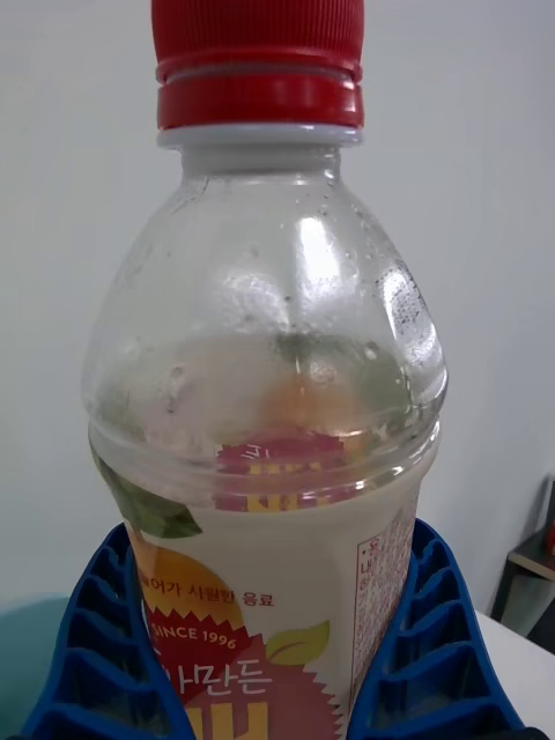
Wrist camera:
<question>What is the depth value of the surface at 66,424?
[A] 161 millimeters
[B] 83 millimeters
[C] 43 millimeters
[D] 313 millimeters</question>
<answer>D</answer>
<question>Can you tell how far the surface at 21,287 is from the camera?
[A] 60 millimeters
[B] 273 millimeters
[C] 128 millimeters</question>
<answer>B</answer>
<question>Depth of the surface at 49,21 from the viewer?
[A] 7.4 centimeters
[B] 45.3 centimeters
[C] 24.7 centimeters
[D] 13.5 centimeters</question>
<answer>C</answer>
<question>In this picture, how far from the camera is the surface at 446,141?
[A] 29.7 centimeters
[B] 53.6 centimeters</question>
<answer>B</answer>
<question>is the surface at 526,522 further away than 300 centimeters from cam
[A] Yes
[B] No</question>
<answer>B</answer>
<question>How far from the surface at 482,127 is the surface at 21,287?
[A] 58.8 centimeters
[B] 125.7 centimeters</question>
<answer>A</answer>
